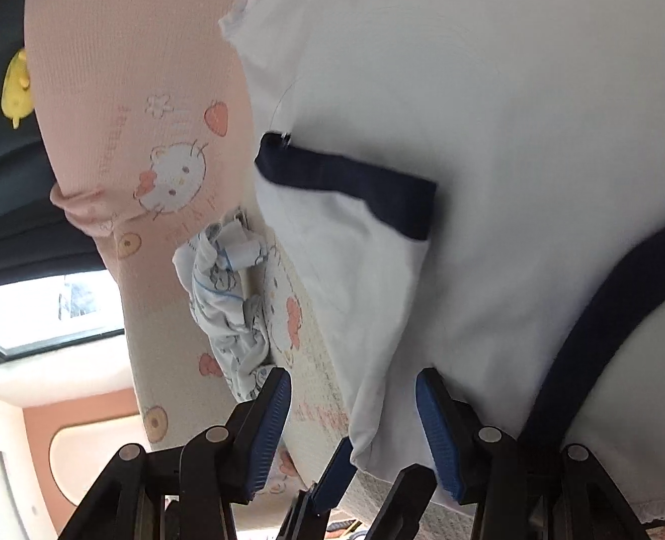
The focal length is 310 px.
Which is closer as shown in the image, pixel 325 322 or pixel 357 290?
pixel 357 290

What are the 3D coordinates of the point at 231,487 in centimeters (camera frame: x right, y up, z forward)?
(-2.6, -5.2, 5.8)

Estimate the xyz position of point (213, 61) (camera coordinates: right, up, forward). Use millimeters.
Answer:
(-184, 314, 359)

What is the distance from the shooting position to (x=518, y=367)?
78 mm

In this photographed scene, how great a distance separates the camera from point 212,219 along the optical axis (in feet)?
1.892

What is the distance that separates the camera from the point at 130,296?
48.9cm

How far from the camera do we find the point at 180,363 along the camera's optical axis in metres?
0.459

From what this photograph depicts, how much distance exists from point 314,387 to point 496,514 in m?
0.221

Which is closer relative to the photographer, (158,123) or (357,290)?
(357,290)

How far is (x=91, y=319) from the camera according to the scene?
151.7 centimetres

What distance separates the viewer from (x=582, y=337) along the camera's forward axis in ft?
0.184

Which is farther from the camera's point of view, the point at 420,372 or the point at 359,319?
the point at 359,319

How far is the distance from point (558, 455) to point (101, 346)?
7.462 ft

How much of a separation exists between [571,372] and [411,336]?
0.065 m

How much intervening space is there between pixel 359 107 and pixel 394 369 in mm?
113

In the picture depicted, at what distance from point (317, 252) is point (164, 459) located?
10.8cm

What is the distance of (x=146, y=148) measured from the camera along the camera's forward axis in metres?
0.484

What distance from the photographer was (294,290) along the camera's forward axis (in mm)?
256

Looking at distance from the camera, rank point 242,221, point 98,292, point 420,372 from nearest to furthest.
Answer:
point 420,372 → point 242,221 → point 98,292

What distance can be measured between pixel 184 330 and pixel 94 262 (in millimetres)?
339

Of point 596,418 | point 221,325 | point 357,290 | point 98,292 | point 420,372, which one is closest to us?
point 596,418

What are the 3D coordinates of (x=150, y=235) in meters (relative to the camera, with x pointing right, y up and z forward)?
(-0.370, 0.075, 0.544)

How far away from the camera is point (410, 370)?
4.73 inches
